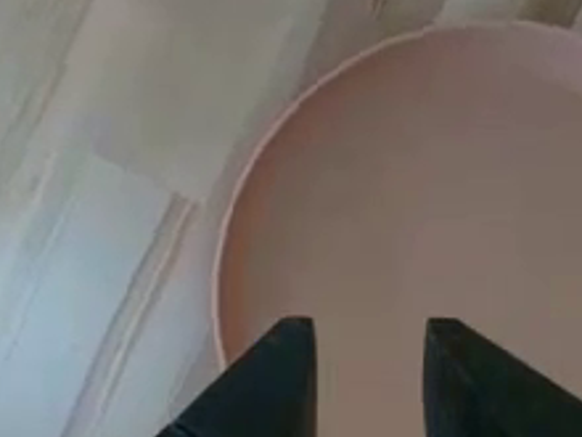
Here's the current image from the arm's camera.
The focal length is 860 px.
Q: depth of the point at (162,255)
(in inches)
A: 12.1in
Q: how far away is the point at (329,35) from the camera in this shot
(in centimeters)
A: 30.2cm
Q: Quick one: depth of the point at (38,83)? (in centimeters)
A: 30.0cm
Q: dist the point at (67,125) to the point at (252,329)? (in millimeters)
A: 98mm
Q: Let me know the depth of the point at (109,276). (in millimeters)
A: 307mm
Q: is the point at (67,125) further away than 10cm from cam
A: Yes
